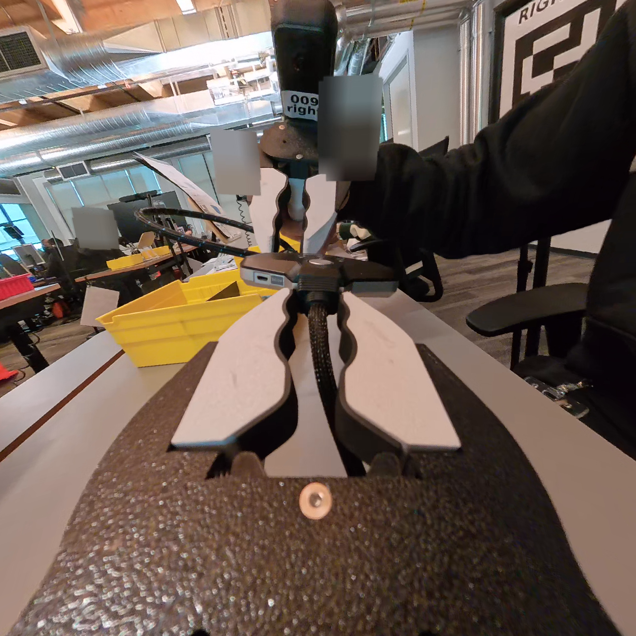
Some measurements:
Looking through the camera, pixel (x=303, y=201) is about 237 mm away.
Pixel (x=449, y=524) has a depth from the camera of 46 mm.
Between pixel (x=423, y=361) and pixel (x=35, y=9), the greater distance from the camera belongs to pixel (x=35, y=9).
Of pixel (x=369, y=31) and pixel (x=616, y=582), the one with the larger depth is pixel (x=369, y=31).
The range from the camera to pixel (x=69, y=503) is 239 mm.
